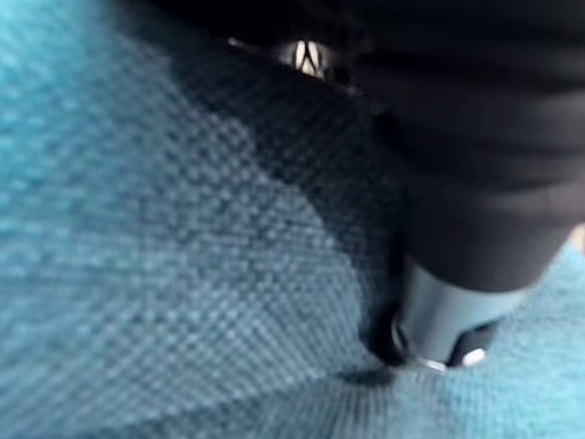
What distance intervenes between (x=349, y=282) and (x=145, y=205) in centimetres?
3.5

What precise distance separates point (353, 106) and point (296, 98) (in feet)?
0.038

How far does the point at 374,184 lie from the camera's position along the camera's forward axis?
0.214 ft

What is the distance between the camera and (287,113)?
0.202 feet

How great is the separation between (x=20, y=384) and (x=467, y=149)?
0.202ft

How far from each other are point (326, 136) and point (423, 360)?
47 mm

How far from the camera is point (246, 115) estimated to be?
5.9 cm

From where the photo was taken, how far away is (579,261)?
0.355ft

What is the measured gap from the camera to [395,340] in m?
0.071

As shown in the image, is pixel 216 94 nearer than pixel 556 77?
No

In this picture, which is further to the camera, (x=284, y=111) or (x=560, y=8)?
(x=284, y=111)

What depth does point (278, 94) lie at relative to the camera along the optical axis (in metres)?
0.062

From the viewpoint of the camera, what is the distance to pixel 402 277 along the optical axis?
0.227 ft

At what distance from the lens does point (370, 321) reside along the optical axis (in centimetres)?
6.7

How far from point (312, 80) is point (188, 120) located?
0.93 inches

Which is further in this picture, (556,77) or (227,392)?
(227,392)

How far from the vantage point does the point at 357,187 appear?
0.064 meters

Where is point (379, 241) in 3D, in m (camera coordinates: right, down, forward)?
(0.016, 0.004, 0.065)

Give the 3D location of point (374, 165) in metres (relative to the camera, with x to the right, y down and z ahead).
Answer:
(0.015, -0.010, 0.066)

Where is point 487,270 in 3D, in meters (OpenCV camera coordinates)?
(0.031, 0.008, 0.053)

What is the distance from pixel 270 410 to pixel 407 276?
0.108ft
